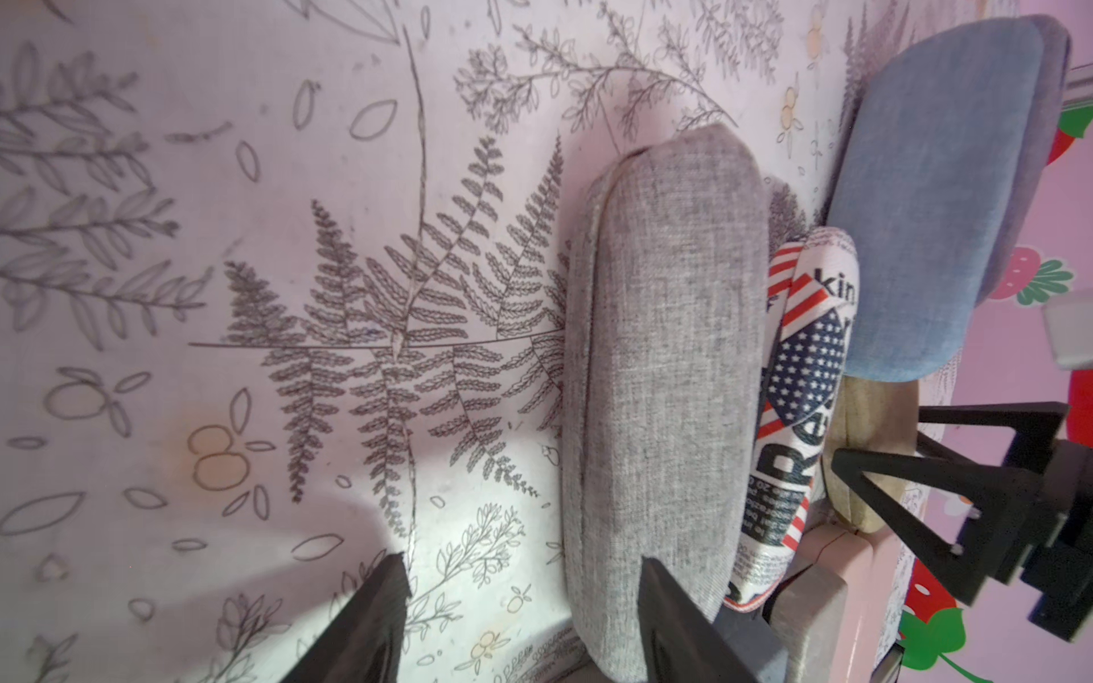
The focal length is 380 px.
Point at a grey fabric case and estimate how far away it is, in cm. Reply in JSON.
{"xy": [669, 240], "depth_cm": 9.9}
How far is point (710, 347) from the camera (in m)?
0.105
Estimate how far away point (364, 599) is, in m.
0.074
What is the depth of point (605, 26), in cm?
11.3
